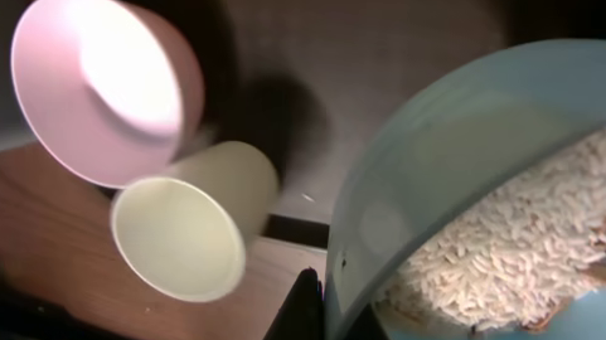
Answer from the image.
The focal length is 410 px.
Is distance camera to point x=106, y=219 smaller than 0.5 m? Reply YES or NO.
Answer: YES
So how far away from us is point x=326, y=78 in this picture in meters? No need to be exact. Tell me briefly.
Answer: Depth: 0.25 m.
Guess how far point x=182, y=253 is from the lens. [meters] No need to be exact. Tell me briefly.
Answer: 0.24 m from the camera.
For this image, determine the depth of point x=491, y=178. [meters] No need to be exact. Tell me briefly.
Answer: About 0.06 m.
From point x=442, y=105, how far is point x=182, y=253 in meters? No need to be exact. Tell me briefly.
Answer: approx 0.19 m
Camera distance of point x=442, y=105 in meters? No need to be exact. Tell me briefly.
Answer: I'd say 0.09 m.
